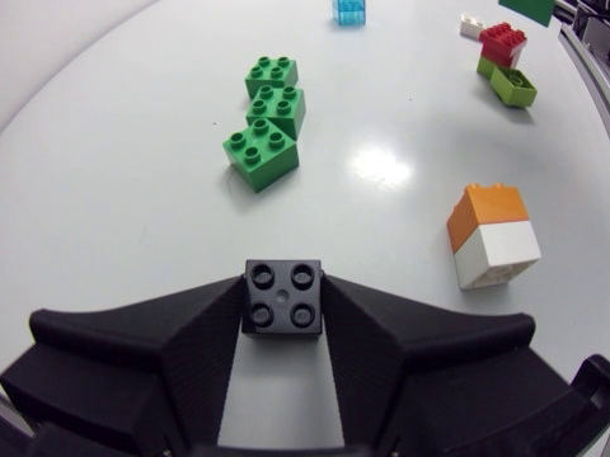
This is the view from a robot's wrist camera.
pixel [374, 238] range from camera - 5.6 in.
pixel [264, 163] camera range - 5.8 in.
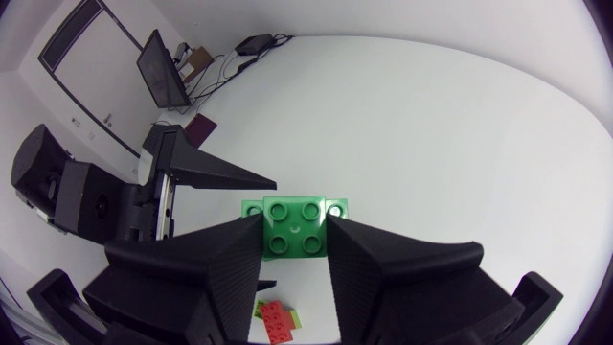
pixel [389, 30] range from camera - 21.5 in.
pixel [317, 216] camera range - 4.1 in.
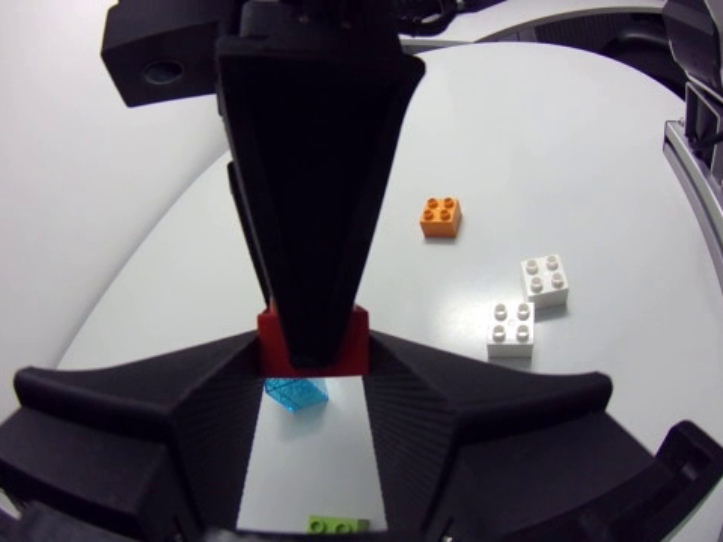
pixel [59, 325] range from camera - 18.0 in.
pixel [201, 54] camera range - 3.7 in.
